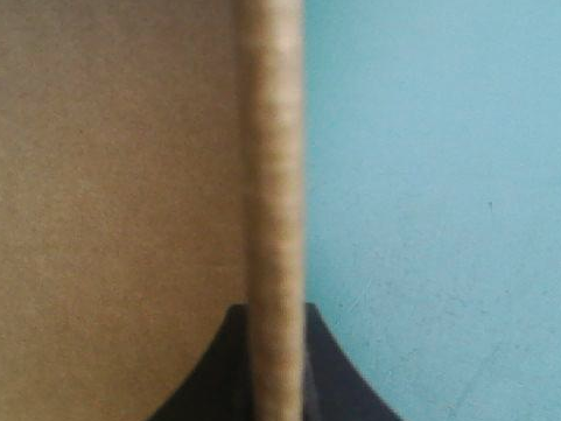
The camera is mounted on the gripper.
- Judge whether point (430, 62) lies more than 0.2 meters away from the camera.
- Yes
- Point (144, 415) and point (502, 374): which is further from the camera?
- Point (502, 374)
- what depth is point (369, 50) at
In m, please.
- Roughly 0.411 meters
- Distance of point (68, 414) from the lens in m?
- Roughly 0.176 meters
